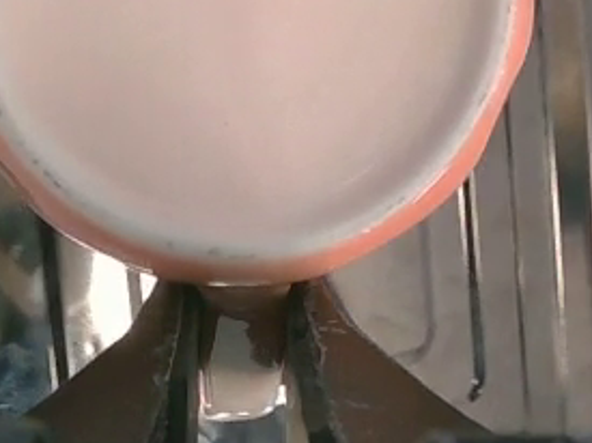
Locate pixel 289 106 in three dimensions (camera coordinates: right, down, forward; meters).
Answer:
(-0.001, -0.015, 0.108)

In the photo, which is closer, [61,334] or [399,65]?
[399,65]

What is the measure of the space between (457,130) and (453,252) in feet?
0.63

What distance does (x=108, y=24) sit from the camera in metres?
0.10

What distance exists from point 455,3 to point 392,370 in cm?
4.7

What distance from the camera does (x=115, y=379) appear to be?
92 millimetres

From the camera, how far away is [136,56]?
0.10m

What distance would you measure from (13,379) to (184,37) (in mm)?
141

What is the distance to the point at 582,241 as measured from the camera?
0.33 m

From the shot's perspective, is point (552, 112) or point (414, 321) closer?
point (414, 321)

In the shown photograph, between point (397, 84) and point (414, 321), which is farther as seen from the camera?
point (414, 321)

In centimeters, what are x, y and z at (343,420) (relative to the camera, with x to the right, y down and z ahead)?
(0.4, 1.9, 8.0)

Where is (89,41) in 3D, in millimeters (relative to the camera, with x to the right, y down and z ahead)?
(-26, -23, 104)

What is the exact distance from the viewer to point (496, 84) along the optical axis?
0.11 m

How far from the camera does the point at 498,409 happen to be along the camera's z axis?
0.31 m

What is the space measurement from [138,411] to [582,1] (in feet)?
0.94

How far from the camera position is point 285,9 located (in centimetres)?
10.6

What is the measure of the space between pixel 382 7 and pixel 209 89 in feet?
0.08

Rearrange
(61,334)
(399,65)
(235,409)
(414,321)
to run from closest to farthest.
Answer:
(399,65)
(235,409)
(61,334)
(414,321)

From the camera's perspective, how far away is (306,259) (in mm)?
113

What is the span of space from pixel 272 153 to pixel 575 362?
25.7 cm

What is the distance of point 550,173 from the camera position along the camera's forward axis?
322mm

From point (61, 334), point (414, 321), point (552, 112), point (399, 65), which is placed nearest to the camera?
point (399, 65)
